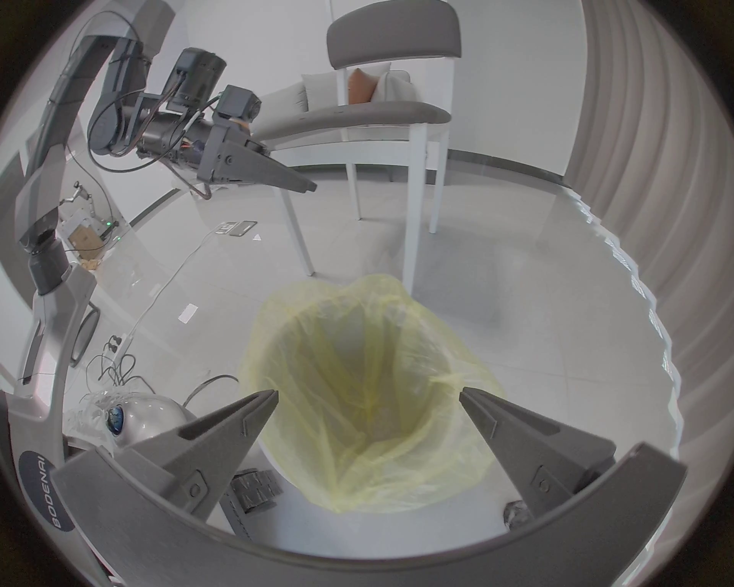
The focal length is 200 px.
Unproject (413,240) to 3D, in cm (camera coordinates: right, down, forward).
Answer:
(9.6, -10.9, 39.3)

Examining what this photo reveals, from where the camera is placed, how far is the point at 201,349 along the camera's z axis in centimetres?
48.1

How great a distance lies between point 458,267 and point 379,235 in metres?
0.327

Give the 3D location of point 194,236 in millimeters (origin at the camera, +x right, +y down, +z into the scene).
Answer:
(-1092, -362, 969)

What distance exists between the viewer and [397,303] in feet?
0.779

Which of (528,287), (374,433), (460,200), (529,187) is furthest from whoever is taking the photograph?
(529,187)

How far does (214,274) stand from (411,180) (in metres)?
0.826

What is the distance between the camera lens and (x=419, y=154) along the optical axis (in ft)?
0.861

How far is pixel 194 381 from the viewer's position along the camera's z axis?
41.4cm

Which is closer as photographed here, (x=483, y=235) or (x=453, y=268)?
(x=453, y=268)

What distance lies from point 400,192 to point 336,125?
34.15 inches

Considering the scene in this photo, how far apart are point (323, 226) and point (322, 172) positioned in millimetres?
894

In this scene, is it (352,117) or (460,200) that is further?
(460,200)

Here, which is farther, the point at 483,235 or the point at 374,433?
the point at 483,235

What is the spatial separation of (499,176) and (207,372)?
2012mm

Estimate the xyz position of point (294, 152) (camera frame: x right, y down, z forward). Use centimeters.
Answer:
(-14.0, -27.4, 31.9)

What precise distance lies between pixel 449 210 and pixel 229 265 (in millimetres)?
1026

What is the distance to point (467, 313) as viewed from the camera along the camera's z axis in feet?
1.629

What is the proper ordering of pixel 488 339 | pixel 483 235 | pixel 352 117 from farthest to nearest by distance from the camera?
pixel 483 235 > pixel 488 339 > pixel 352 117

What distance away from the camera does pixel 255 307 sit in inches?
22.73

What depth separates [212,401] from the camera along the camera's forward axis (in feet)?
1.244

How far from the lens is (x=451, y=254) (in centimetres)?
65.8

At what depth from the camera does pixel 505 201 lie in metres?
0.922
